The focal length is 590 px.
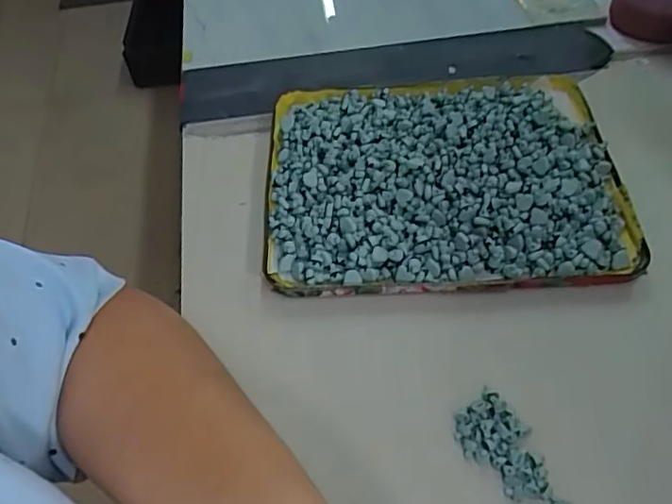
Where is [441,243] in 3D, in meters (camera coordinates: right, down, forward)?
(0.069, -0.006, 0.390)

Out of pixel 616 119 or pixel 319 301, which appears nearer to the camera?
pixel 319 301

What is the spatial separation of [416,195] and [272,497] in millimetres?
246

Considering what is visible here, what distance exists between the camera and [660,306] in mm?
371

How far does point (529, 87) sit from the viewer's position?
48.5 centimetres

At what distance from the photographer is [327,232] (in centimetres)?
39.9

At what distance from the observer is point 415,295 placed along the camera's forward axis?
38.2cm

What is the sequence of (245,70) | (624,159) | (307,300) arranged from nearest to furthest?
(307,300) → (624,159) → (245,70)

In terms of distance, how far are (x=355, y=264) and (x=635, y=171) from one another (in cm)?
22.5

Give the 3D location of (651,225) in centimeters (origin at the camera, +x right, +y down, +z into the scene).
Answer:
(21.6, -1.8, 40.8)

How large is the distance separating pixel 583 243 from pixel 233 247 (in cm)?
25.4

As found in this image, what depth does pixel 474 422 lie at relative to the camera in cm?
32.4

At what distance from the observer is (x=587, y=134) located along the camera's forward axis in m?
0.452

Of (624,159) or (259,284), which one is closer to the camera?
(259,284)

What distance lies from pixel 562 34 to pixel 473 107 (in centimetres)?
18.1

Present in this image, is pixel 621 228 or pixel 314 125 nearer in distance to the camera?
pixel 621 228

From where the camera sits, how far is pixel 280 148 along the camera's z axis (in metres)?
0.460

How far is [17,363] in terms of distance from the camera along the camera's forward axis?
10.62 inches

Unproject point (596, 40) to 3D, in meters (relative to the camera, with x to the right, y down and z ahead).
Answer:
(0.247, -0.201, 0.563)

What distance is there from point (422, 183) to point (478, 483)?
0.657ft

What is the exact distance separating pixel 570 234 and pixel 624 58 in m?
0.258

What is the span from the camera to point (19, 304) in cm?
27.9

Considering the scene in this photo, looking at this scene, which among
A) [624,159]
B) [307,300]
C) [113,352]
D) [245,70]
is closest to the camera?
[113,352]
